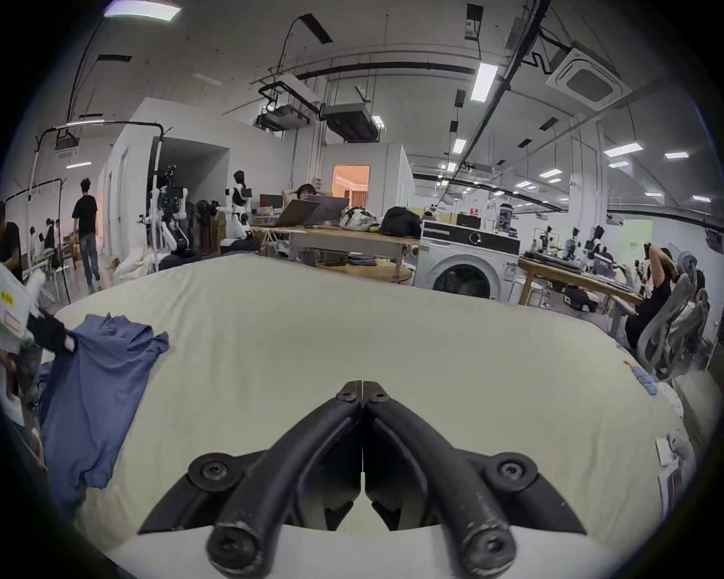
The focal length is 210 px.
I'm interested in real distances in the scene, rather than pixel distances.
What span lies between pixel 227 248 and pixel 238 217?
0.559 metres

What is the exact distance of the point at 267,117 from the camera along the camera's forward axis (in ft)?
12.732

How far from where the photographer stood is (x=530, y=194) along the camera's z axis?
5.957 metres

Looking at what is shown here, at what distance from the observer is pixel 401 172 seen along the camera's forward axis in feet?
18.628

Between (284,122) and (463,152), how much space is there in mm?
5953

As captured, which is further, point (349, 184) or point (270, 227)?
point (349, 184)

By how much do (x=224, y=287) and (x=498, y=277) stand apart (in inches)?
51.27

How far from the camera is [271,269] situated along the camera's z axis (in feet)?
2.982

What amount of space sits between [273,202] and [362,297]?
16.721 ft

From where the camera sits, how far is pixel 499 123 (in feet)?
15.928

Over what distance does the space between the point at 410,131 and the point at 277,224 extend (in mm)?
8187

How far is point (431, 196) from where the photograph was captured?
736.2 cm

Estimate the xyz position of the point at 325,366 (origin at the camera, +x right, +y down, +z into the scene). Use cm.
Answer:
(-6.2, 13.2, 34.9)

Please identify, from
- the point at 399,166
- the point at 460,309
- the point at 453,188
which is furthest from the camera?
the point at 453,188

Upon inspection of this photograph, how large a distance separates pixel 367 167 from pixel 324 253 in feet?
16.602

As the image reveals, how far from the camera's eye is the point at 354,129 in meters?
4.426

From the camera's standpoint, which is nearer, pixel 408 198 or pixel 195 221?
pixel 195 221

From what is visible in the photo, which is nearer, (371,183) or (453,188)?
(371,183)

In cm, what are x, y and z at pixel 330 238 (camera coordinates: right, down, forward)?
(-19.9, -32.3, 131.2)

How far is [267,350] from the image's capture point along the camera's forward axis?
1.200 ft

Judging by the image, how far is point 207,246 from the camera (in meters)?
3.710

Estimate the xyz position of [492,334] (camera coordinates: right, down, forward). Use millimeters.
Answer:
(357, 121, 510)

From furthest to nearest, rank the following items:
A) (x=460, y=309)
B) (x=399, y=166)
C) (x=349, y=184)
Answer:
(x=349, y=184)
(x=399, y=166)
(x=460, y=309)
